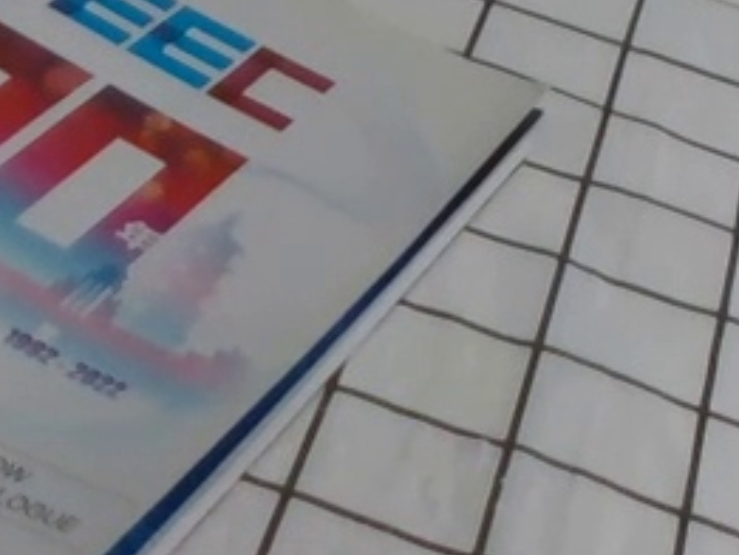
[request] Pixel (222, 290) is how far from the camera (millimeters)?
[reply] 440 millimeters.
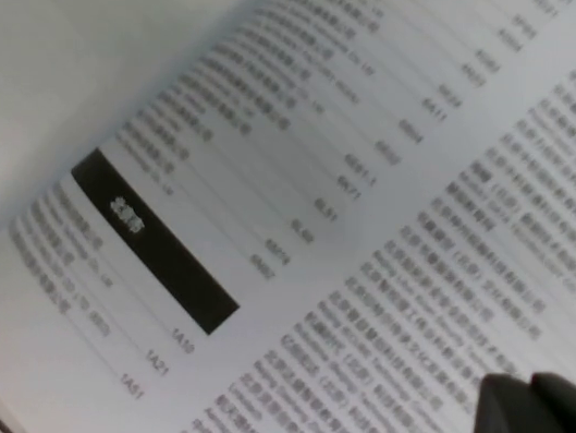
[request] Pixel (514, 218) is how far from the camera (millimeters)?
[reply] 183 millimeters.
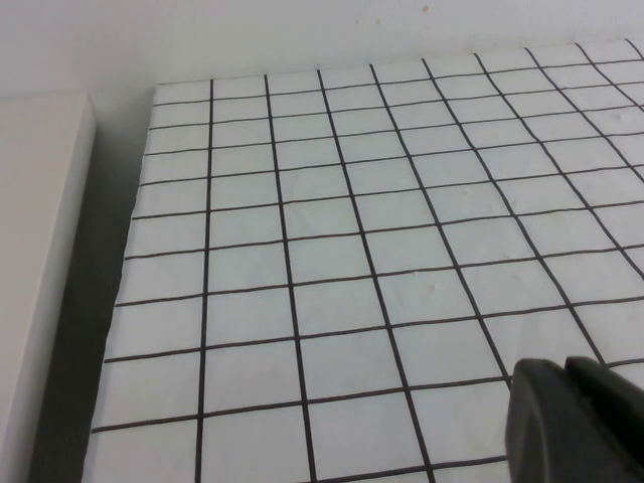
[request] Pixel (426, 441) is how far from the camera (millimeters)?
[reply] 280 millimeters.
